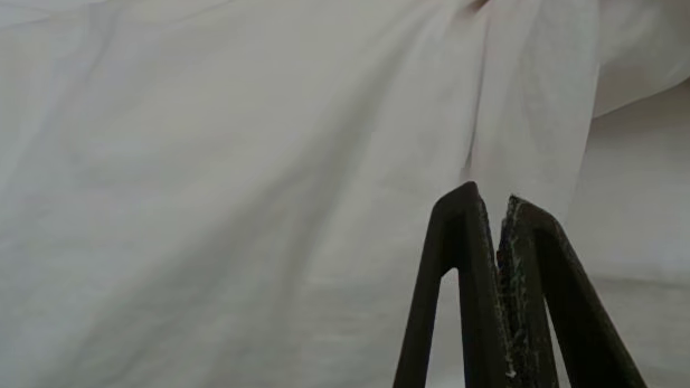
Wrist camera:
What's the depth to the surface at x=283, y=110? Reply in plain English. 0.271 meters from the camera.
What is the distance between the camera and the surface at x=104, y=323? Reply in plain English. Close to 0.269 meters.
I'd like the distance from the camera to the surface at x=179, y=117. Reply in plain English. 0.279 meters.
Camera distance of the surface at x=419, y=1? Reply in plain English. The camera is 0.291 meters from the surface at x=419, y=1.
